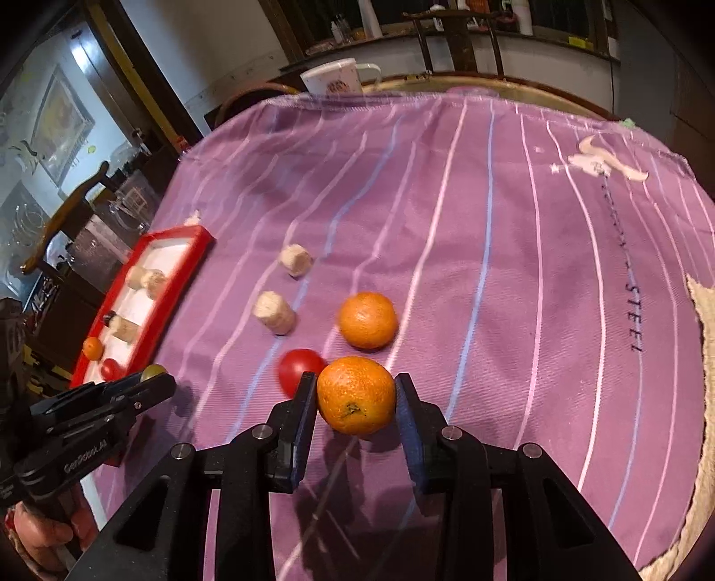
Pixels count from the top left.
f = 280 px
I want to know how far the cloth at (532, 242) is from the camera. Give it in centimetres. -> 17.0
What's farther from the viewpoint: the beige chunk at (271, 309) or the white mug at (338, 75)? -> white mug
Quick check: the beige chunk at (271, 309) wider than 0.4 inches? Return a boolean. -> true
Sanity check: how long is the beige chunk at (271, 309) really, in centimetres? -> 3.3
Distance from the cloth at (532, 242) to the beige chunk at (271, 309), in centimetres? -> 19.4
